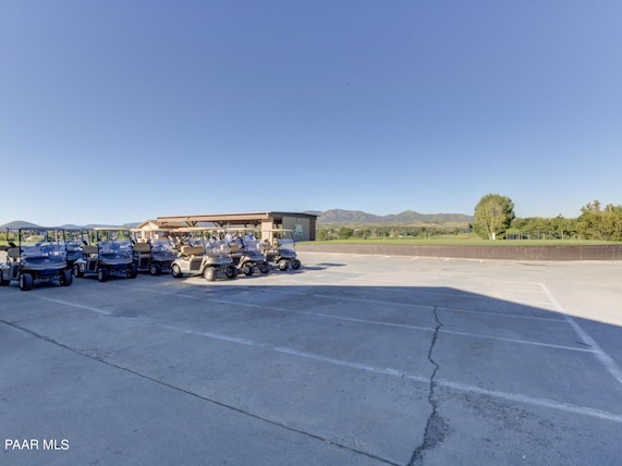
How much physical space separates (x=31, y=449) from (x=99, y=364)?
168 centimetres

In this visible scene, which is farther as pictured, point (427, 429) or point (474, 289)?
point (474, 289)

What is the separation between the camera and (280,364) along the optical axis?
12.9 ft

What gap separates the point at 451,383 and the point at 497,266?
1518 centimetres

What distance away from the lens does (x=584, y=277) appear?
487 inches

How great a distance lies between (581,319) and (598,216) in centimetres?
3733

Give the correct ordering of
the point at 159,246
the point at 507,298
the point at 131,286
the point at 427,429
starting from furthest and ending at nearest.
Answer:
the point at 159,246
the point at 131,286
the point at 507,298
the point at 427,429

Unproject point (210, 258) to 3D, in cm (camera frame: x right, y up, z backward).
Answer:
(-346, -89, -1113)

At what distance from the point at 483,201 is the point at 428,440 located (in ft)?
195

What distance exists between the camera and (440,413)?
2837 mm

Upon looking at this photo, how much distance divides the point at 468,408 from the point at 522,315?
4.63m

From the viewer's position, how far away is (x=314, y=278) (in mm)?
12007

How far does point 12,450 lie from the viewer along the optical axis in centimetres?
231

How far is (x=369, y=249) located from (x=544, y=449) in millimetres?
22195

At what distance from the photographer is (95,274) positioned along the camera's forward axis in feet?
38.6

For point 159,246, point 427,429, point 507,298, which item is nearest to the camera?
point 427,429

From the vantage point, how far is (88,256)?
1174 cm

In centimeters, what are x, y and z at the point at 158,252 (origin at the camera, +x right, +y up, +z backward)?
(-608, -77, -1286)

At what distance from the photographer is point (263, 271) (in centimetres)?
1289

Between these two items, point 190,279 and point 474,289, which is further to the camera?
point 190,279

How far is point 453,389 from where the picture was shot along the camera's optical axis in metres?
3.31

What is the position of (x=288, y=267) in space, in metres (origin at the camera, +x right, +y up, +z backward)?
(-1.02, -1.52, -14.24)
